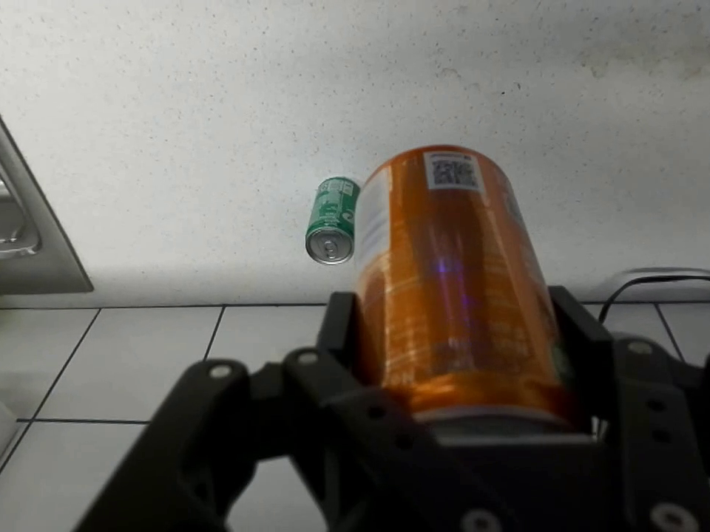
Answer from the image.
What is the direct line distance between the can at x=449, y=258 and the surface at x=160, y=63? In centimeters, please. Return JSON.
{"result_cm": 53.5}
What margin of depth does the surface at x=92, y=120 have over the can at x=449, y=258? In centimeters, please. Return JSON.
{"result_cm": 48.2}
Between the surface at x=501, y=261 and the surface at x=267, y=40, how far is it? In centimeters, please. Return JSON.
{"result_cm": 48.3}
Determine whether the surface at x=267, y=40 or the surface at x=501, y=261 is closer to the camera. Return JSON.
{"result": "surface at x=501, y=261"}
